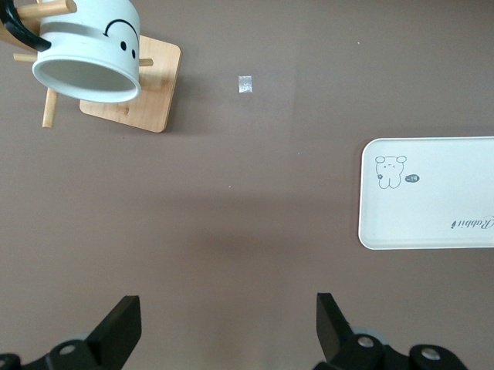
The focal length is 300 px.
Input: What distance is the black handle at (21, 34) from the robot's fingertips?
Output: 272 millimeters
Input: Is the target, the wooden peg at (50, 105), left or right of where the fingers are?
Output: left
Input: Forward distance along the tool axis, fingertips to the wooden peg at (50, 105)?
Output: 168 millimeters
